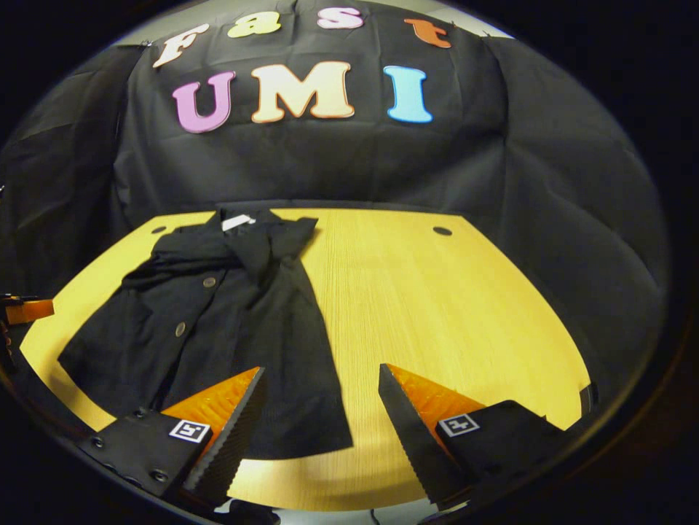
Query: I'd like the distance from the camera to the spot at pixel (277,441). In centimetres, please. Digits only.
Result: 14.1
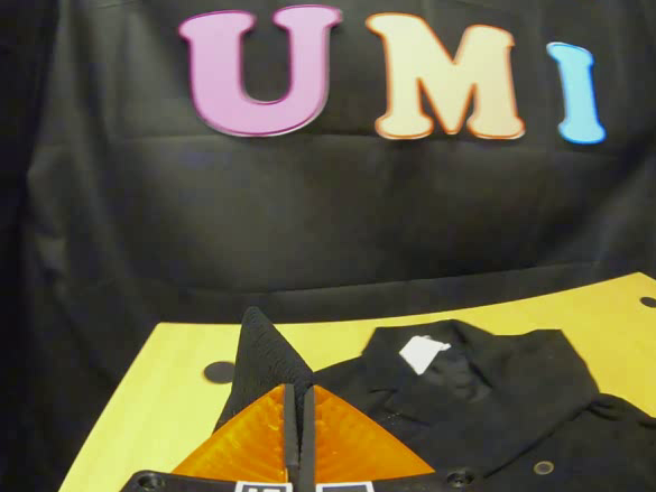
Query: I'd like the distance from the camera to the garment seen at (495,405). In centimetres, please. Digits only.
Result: 31.4
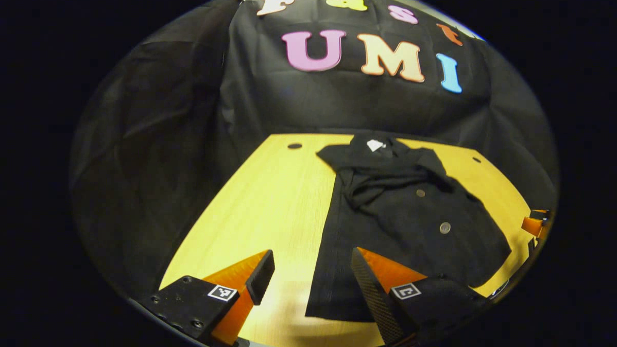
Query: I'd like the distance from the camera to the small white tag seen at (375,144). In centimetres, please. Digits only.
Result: 48.7
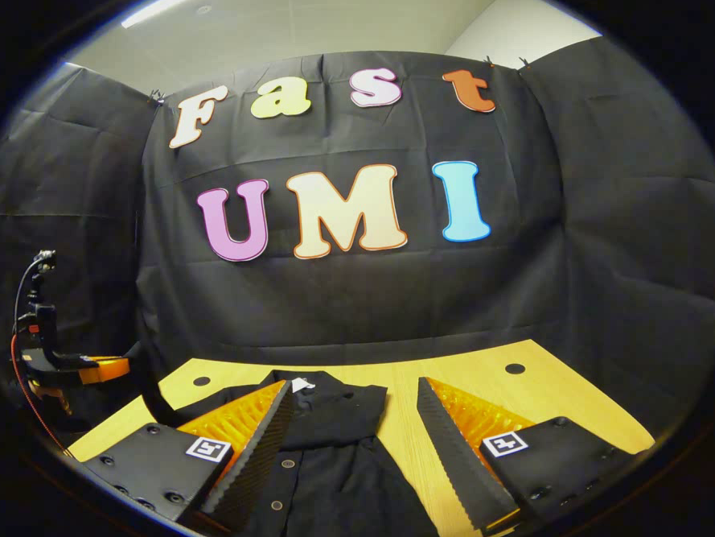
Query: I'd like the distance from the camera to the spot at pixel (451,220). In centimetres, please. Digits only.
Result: 80.0
